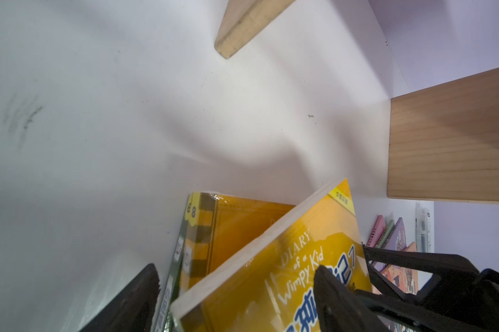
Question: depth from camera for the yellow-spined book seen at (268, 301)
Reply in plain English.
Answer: Its depth is about 9.6 centimetres.

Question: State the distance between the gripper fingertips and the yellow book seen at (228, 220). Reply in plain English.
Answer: About 3.1 centimetres straight-line.

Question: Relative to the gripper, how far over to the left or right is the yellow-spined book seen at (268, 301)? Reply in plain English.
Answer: Something like 1.6 centimetres right.

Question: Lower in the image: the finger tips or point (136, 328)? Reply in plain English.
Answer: In the image, point (136, 328) appears lower than the finger tips.

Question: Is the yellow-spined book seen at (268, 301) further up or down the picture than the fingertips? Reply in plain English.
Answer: The yellow-spined book seen at (268, 301) is further down in the picture.

